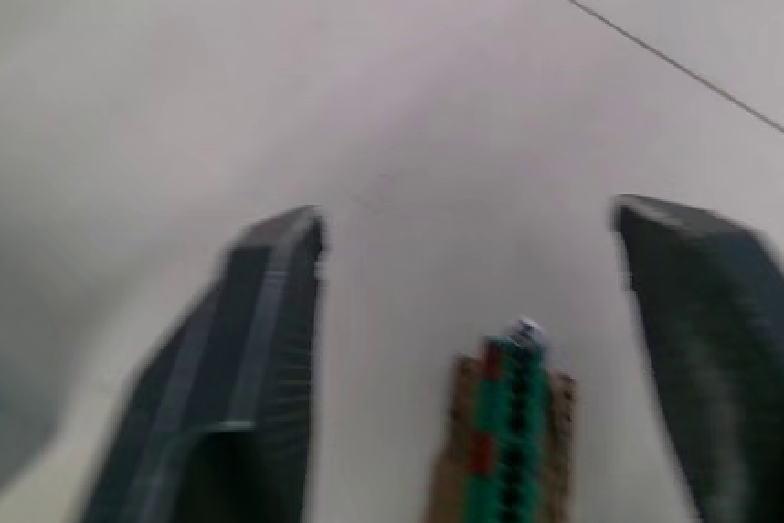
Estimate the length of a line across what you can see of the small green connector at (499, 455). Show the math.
True span ≈ 1.4 cm
Edge pixels: (473, 452), (542, 460)
Span in the image = sqrt((542 - 473)^2 + (460 - 452)^2) = 69 px
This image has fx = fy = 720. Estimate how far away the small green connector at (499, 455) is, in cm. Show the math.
Distance = focal length * true span / span in the image = 720 * 1.4 / 69 = 14.6 cm
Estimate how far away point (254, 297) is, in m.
0.074
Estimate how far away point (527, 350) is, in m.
0.157
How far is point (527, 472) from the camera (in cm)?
14.1
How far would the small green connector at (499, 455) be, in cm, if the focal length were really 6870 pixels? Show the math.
Distance = focal length * true span / span in the image = 6870 * 1.4 / 69 = 139.4 cm
